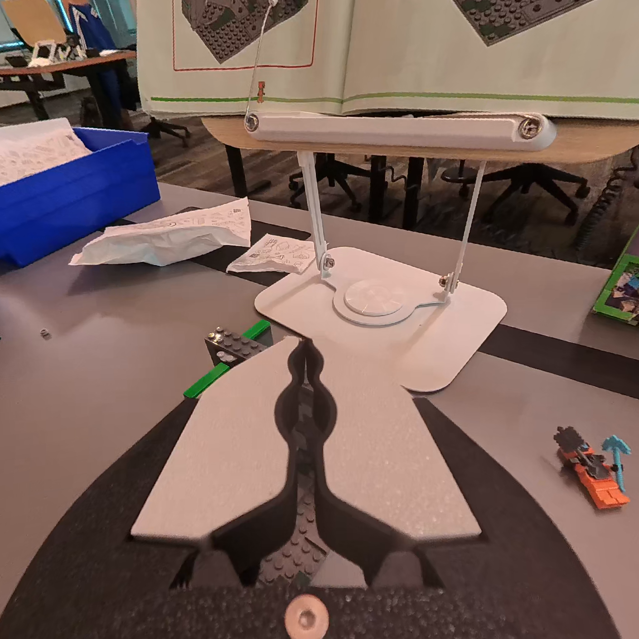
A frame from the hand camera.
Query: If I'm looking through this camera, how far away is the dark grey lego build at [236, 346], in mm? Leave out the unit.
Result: 235
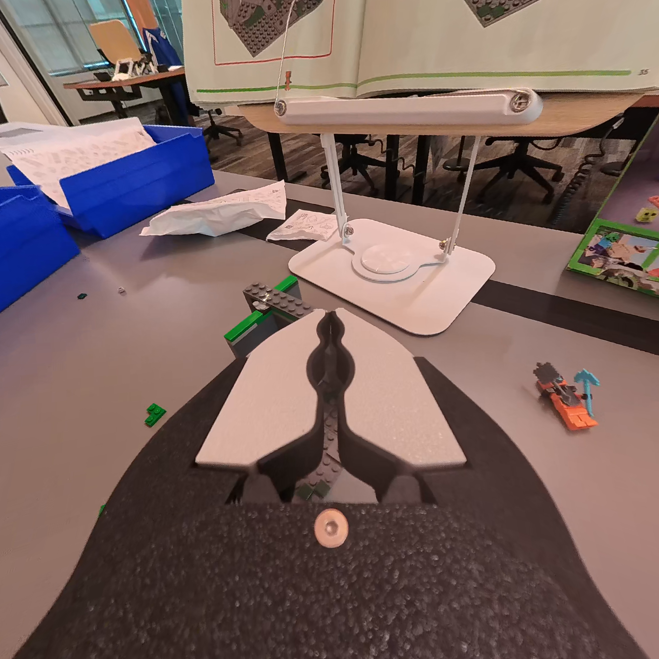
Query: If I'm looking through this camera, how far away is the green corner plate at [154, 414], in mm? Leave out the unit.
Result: 246
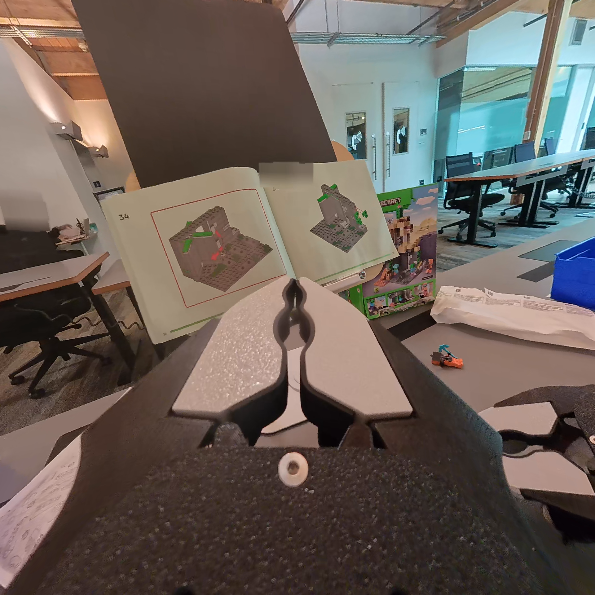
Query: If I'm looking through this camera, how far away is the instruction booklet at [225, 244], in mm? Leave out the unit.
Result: 309
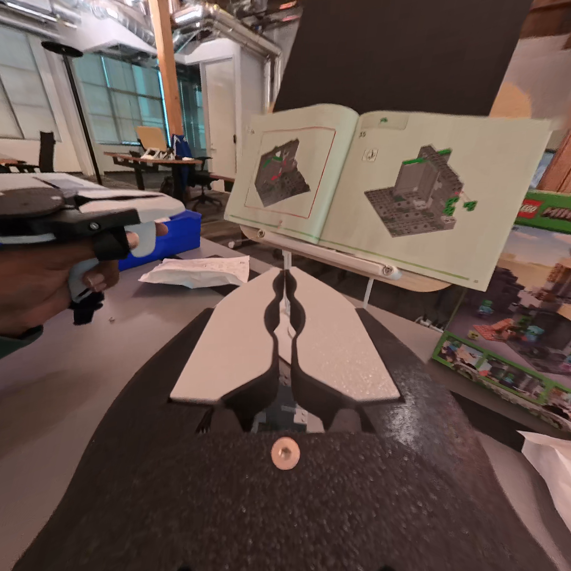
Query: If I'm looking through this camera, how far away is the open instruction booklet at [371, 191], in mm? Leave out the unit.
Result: 301
